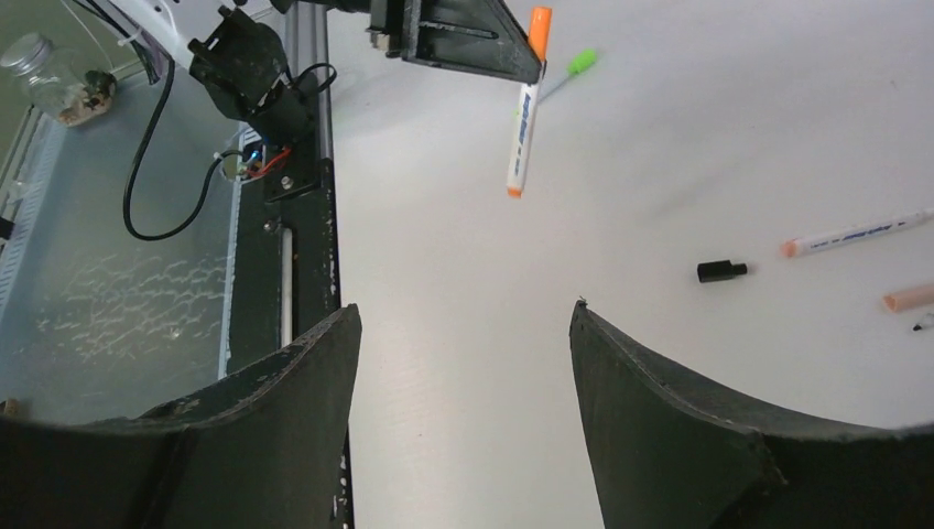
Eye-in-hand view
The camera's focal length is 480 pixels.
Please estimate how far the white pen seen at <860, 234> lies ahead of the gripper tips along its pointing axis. 15.5 centimeters
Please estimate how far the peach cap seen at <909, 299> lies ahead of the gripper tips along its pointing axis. 10.1 centimeters
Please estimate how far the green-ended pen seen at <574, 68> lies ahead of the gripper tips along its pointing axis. 39.3 centimeters
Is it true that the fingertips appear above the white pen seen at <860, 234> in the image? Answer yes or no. No
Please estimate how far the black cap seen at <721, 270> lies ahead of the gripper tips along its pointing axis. 14.1 centimeters
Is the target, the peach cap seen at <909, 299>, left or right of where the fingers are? Right
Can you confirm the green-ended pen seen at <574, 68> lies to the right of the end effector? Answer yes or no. Yes
